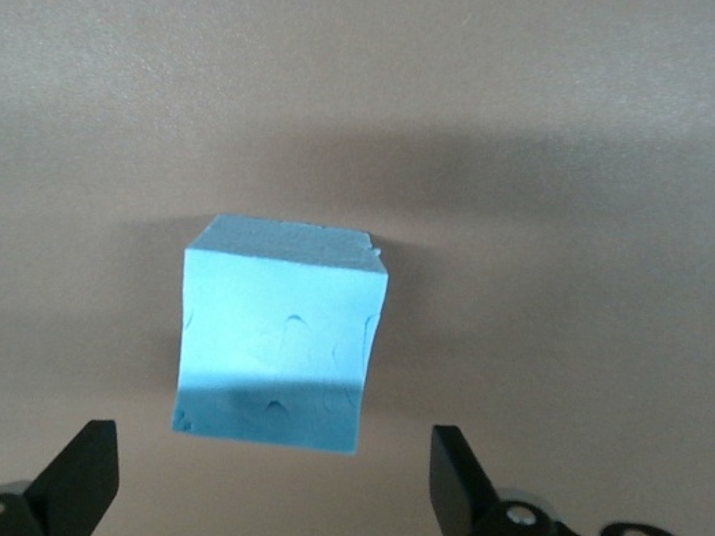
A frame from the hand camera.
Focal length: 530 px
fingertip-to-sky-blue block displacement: Right 0.003 m, up 0.050 m, back 0.002 m.
